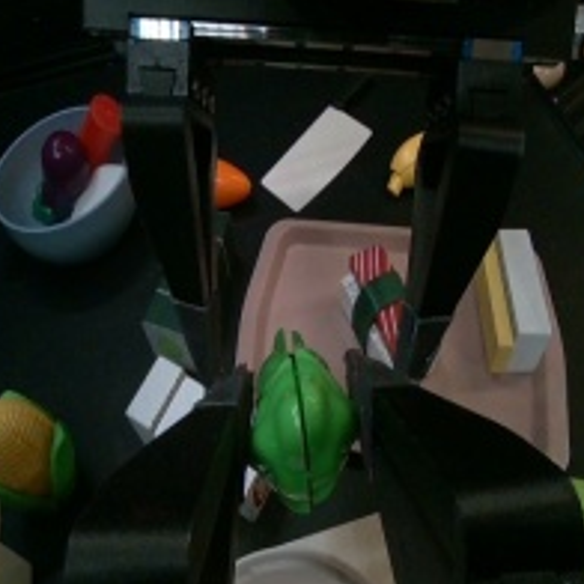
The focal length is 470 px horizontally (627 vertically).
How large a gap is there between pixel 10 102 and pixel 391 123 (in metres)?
0.425

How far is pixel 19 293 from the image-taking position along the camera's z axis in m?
0.394

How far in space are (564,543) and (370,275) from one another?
0.259m

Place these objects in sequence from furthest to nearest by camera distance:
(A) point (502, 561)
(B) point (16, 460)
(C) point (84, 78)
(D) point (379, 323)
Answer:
(C) point (84, 78) > (D) point (379, 323) > (B) point (16, 460) > (A) point (502, 561)

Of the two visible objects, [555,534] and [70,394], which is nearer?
[555,534]

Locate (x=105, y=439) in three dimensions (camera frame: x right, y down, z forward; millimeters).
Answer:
(-131, 78, 324)

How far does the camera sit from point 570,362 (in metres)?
0.328

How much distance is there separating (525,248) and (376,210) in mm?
127

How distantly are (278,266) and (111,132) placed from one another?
166mm

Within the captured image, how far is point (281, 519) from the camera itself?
0.289m

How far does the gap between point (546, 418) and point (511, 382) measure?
29 mm

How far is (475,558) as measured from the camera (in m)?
0.070

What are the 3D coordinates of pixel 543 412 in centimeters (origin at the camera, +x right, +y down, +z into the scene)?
(16.4, 5.9, 30.1)

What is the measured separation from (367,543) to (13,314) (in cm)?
31.6

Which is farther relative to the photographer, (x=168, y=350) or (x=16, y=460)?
(x=168, y=350)

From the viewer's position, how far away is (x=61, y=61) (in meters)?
0.559

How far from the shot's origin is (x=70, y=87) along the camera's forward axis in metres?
0.535

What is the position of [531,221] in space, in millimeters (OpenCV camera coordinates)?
(201, -44, 391)

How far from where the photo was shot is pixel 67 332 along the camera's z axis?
1.217 ft

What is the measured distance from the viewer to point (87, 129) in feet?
1.298

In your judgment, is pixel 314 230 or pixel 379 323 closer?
pixel 379 323

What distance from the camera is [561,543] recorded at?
7.1cm

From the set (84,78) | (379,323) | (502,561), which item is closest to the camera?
(502,561)
